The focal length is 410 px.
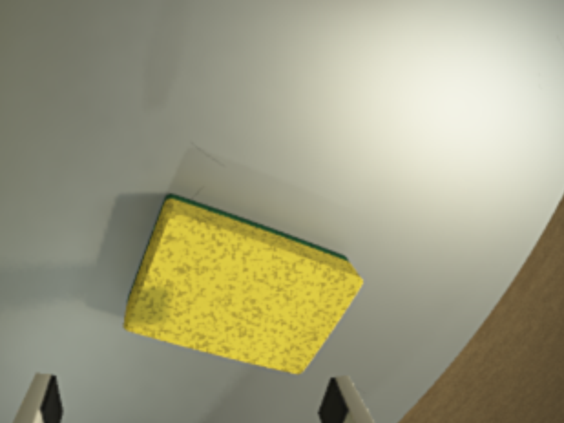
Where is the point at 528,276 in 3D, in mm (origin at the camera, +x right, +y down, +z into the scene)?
(1024, 219, 1483)

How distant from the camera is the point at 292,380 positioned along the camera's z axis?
0.816 ft

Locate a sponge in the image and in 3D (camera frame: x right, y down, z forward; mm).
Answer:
(238, 288), at (-19, 35, 181)

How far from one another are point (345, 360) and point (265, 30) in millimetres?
196

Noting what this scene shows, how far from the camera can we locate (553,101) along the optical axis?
215 millimetres

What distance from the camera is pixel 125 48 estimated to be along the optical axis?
0.154 metres

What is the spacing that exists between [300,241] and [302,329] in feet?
0.141

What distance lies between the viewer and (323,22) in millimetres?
170

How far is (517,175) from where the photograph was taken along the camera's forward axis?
0.228 metres

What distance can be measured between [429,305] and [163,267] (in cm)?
17.1

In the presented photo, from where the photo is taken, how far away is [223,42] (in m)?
0.163

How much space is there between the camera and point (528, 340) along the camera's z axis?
65.66 inches

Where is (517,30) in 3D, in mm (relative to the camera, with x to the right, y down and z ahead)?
(136, -100, 193)

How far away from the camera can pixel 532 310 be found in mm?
1583

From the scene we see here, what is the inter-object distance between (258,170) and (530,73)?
0.171 m
